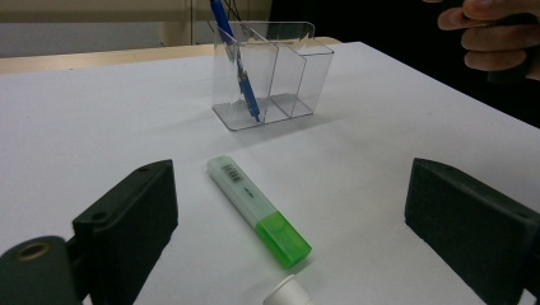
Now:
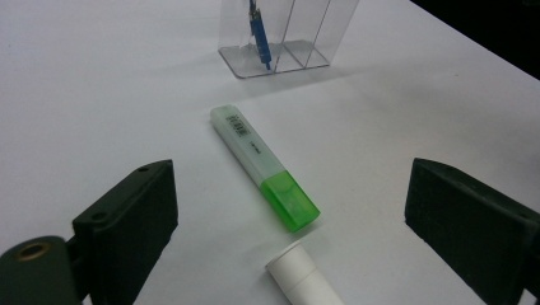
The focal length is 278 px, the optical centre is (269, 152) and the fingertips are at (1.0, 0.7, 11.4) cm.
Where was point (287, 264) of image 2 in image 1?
[282, 298]
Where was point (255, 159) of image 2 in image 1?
[250, 203]
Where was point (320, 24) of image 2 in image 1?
[300, 79]
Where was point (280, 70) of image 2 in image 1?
[268, 121]
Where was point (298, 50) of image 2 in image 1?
[283, 102]
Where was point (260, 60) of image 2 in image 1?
[250, 114]
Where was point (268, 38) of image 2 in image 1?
[255, 94]
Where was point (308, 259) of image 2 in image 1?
[302, 292]
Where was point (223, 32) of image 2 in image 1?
[215, 91]
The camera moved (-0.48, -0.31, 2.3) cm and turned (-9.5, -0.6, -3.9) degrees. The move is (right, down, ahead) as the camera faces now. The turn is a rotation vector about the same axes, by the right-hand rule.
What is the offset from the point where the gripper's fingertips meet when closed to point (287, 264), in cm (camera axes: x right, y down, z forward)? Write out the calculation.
Same point in image 1: (282, 298)
Lens distortion: small
With the camera's turn undone = (282, 298) rotated by (9.5, 0.6, 3.9) degrees = (276, 244)
Parallax in y = 244 - 264 = -20 px
Pixels from centre = 244 - 152 = 92 px
Depth = (focal length * move down - pixels from centre * move ahead) / parallax = (278 * (-0.31) - 92 * 2.3) / (-20) = (-86.18 - 211.6) / (-20) = -297.78 / (-20) = 14.9 cm
Right of the camera = (x - centre x) * depth / focal length = (287 - 269) * 14.9 / 278 = 1.0 cm
Down from the camera = (y - centre y) * depth / focal length = (264 - 152) * 14.9 / 278 = 6.0 cm
From the fingertips = (right, down, depth) - fingertips = (1.0, 6.0, 14.9) - (1.0, 0.7, 11.4) = (0.0, 5.3, 3.5) cm
Between the fingers? no
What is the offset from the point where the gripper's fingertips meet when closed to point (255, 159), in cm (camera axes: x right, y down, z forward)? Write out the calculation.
Same point in image 1: (250, 203)
Lens distortion: small
With the camera's turn undone = (250, 203) rotated by (9.5, 0.6, 3.9) degrees = (251, 155)
Parallax in x = 251 - 255 = -4 px, too small to triangulate
Estimated depth ~ 20.4 cm
Right of the camera = (x - centre x) * depth / focal length = (255 - 269) * 20.4 / 278 = -1.0 cm
Down from the camera = (y - centre y) * depth / focal length = (159 - 152) * 20.4 / 278 = 0.5 cm
From the fingertips = (right, down, depth) - fingertips = (-1.0, 0.5, 20.4) - (1.0, 0.7, 11.4) = (-2.0, -0.2, 9.0) cm
Between the fingers? no
